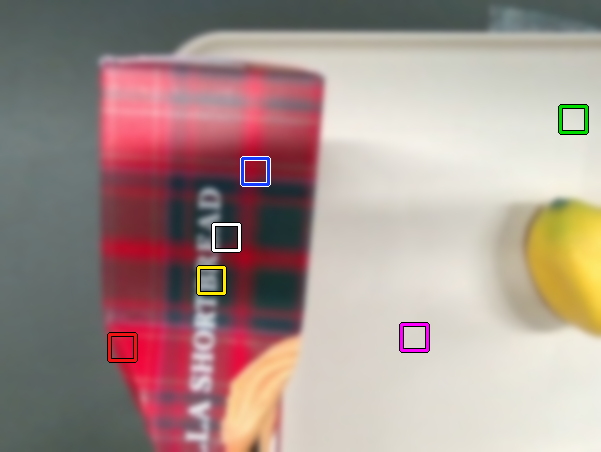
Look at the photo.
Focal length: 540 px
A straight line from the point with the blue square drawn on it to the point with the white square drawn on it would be 0.013m long.
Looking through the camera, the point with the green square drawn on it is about 0.331m away.
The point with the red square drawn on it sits 0.096m from the camera.
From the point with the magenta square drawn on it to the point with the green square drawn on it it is 0.156m.
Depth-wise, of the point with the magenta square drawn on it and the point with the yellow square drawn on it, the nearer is the point with the yellow square drawn on it.
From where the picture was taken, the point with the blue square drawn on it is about 0.094m away.
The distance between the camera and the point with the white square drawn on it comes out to 0.096m.
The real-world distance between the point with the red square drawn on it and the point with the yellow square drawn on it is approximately 0.021m.
